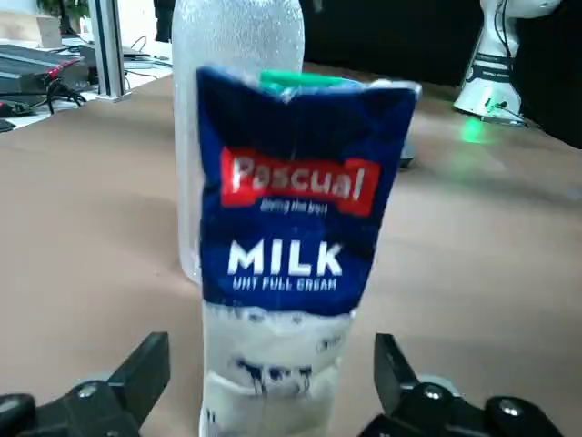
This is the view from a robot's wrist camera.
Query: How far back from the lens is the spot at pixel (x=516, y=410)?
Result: 87mm.
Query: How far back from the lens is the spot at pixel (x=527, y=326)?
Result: 322mm.
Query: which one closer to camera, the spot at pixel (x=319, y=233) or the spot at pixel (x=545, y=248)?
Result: The spot at pixel (x=319, y=233).
